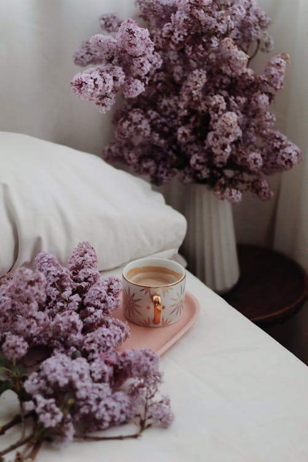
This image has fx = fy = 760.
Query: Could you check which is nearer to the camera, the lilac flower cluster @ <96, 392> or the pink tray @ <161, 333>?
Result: lilac flower cluster
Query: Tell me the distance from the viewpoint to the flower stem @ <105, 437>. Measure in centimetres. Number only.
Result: 87.1
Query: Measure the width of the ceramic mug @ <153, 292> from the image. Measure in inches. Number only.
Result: 3.4
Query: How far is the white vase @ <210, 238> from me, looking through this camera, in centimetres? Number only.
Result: 138.7
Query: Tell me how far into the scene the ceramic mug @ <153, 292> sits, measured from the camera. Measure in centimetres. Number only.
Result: 103.1
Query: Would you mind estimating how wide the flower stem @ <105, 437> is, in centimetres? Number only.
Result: 0.4
